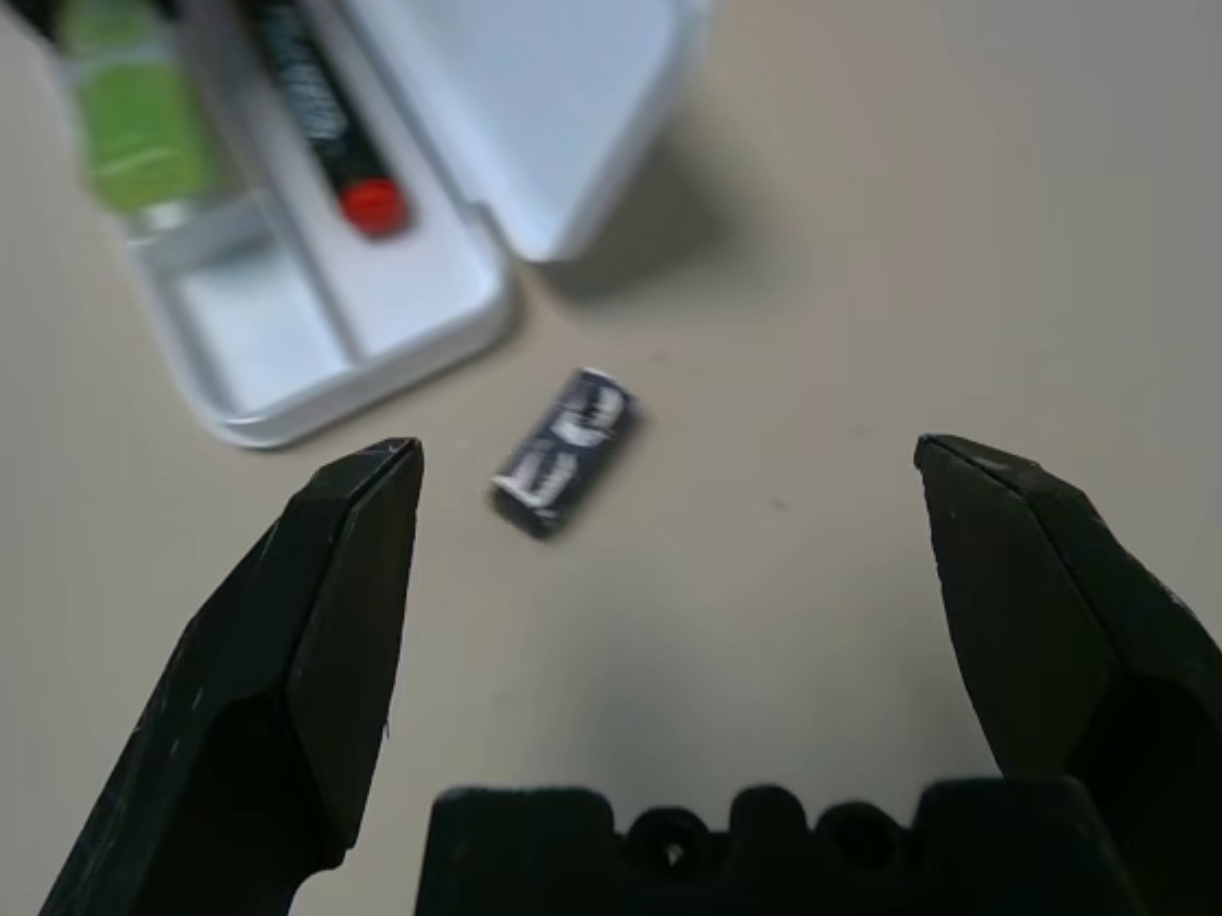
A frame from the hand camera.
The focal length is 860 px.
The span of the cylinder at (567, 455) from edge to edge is 2 cm.
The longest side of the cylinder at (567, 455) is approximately 4 cm.
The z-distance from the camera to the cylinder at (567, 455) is 21 cm.
